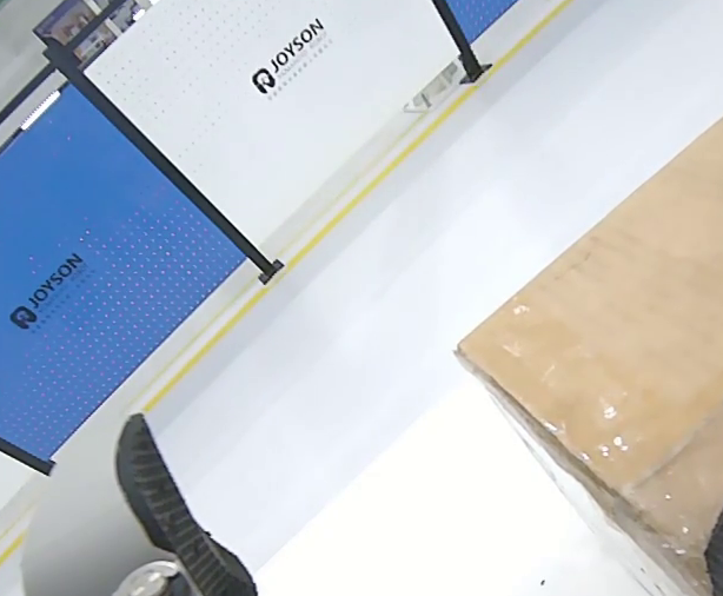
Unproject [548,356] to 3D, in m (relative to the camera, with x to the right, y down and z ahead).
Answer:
(0.043, 0.013, 0.128)

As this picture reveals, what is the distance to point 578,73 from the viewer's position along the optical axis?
245.9 centimetres

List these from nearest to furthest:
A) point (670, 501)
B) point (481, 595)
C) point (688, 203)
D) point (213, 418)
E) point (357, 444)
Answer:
point (670, 501), point (688, 203), point (481, 595), point (357, 444), point (213, 418)

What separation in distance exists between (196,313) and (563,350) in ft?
9.532

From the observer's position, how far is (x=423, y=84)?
3.019 metres

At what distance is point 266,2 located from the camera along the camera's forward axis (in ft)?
8.865

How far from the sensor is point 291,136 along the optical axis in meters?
2.862

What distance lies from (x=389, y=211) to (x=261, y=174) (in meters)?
0.632

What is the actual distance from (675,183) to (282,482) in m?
1.644

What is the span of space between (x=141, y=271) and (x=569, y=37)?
7.294 feet

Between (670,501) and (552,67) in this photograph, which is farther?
(552,67)

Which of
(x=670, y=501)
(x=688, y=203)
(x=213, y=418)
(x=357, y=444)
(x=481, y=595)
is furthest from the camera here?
(x=213, y=418)

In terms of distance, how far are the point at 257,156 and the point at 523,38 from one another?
5.012ft

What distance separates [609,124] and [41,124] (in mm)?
2130

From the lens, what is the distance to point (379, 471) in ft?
4.524

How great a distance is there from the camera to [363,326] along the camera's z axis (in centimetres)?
202.9

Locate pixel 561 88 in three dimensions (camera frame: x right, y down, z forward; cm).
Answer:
(81.7, -85.2, 244.6)

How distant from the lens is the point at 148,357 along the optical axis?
9.347ft

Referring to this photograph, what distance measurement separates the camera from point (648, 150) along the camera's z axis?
1.740 meters

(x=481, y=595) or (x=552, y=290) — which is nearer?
(x=552, y=290)

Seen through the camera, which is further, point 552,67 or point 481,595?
point 552,67

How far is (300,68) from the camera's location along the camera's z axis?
2.810 meters

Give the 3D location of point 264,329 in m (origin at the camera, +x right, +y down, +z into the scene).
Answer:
(-0.417, 0.139, 2.567)
